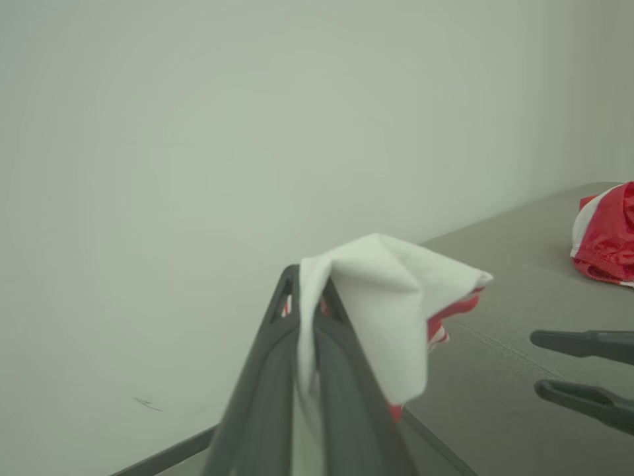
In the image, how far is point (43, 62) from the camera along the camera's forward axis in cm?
33.7

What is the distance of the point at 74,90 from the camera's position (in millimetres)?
362

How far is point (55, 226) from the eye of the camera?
1.315 ft

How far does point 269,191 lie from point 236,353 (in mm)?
308

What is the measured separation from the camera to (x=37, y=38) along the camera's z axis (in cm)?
32.7

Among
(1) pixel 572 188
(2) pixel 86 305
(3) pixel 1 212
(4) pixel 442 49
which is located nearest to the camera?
(3) pixel 1 212

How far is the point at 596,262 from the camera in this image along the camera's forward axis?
0.449 m

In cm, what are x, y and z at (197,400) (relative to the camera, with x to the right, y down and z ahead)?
(-22.0, 30.0, 59.4)

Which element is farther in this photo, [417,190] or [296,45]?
[417,190]

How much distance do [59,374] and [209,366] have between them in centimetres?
22.4

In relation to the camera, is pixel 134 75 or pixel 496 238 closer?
pixel 134 75

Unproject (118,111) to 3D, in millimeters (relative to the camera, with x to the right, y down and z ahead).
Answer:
(-249, -159, 391)

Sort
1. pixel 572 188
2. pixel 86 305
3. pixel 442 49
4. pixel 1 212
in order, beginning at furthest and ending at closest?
pixel 572 188, pixel 442 49, pixel 86 305, pixel 1 212

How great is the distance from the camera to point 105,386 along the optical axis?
1.638ft

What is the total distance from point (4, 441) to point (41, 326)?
199 millimetres

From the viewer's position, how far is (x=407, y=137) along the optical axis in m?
0.629

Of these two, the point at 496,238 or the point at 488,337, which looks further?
the point at 496,238

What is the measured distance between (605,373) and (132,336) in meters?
0.616

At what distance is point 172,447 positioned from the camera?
599 millimetres

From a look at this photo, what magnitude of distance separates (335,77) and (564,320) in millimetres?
474

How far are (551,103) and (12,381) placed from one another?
4.046 feet

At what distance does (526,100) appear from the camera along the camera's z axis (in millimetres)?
761

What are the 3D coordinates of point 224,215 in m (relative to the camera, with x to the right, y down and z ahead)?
(-0.144, -0.035, 0.506)
